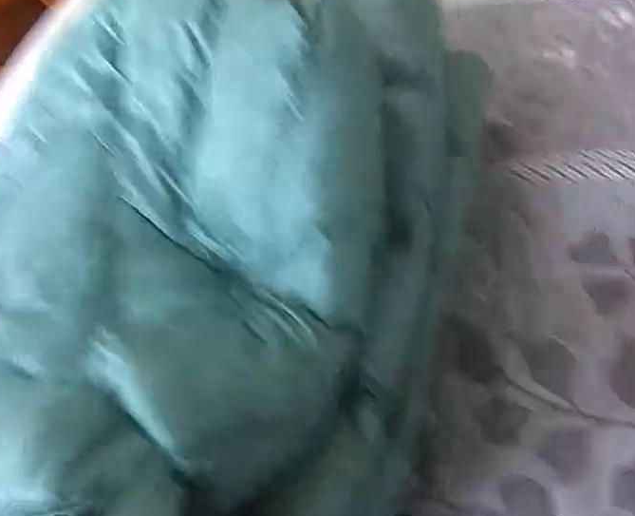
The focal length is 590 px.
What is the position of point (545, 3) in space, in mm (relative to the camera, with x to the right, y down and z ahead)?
(148, -168, 328)

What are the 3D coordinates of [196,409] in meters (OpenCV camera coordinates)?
(-0.028, 0.035, 0.129)

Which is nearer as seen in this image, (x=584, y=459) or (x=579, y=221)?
(x=584, y=459)

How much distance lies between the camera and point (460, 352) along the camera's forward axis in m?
0.209

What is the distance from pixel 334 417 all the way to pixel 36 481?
0.081m

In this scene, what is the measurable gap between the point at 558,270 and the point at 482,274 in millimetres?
31

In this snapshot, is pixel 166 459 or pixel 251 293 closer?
pixel 166 459

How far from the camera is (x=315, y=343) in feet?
0.506

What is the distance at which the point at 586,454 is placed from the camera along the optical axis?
0.171 metres

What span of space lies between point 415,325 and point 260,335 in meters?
0.051

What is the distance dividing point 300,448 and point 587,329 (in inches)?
4.66

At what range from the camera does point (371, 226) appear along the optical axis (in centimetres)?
16.9

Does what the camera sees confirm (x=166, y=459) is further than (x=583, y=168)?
No

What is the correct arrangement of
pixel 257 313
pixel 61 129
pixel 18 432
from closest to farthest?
pixel 18 432 < pixel 257 313 < pixel 61 129

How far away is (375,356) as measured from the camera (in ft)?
0.543

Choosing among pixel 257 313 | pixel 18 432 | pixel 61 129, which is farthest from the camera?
pixel 61 129

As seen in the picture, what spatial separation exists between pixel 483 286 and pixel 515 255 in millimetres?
20

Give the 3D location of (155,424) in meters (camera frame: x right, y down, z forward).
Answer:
(-0.037, 0.037, 0.125)

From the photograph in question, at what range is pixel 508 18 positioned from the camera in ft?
1.075

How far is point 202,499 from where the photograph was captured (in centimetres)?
13.0

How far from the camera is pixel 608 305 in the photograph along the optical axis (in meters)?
0.199

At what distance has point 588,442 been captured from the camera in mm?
173
